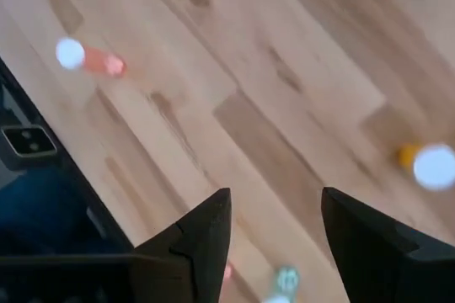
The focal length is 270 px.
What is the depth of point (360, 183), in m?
0.249
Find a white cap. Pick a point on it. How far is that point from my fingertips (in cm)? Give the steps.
Where the fingertips would meet: at (281, 199), depth ≈ 10.9 cm
White cap: at (437, 167), depth ≈ 17.6 cm
Ahead = object depth − fingertip depth = 17.6 − 10.9 = 6.7 cm
Right of the fingertips ≈ 10.8 cm
Down from the fingertips ≈ -0.9 cm
Distance = √(ahead² + right² + down²) = √(6.7² + 10.8² + (-0.9)²) = 12.7 cm
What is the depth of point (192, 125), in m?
0.289
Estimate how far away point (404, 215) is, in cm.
24.2
